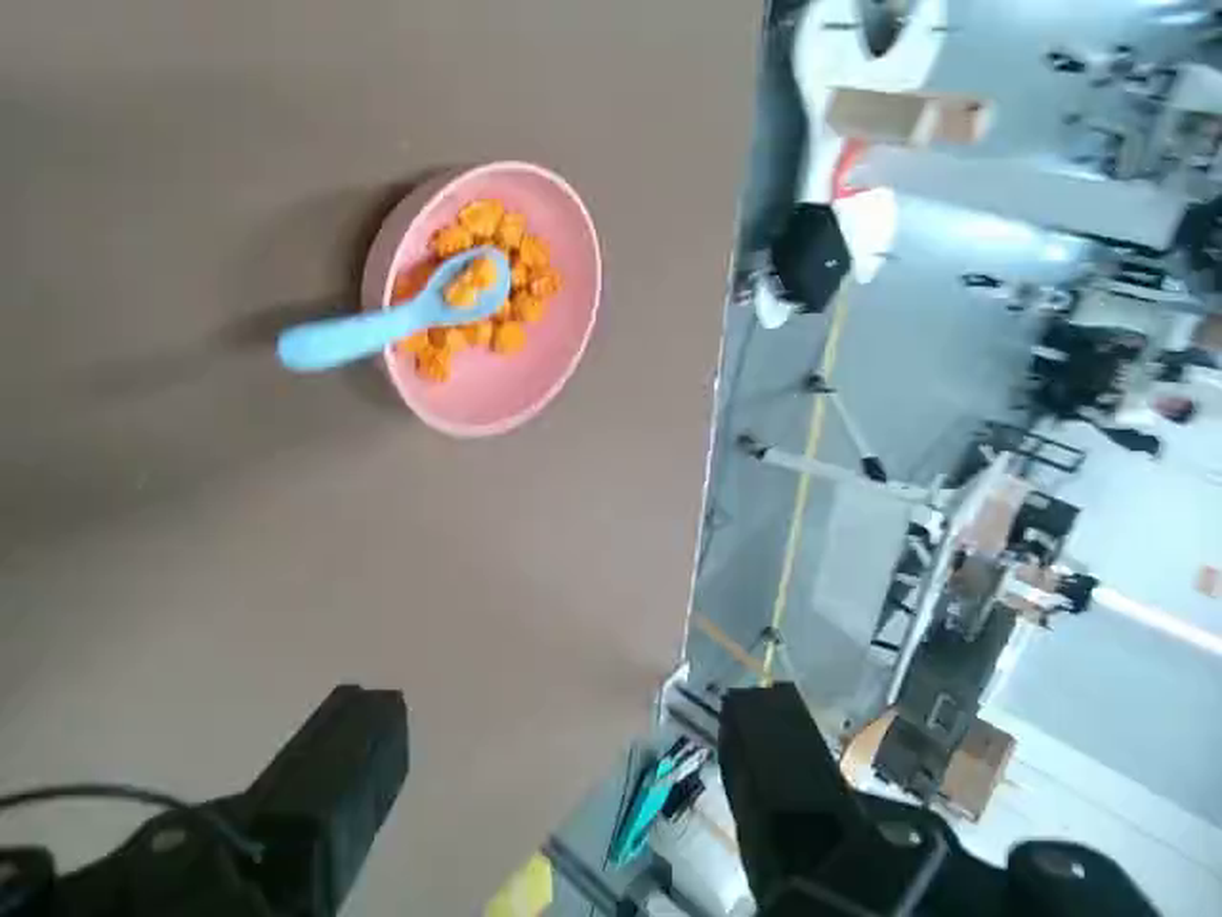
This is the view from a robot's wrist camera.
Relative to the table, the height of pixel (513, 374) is 4 centimeters.
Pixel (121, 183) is 0 centimeters above the table.
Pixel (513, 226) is 3 centimeters above the table.
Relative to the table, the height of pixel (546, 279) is 4 centimeters.
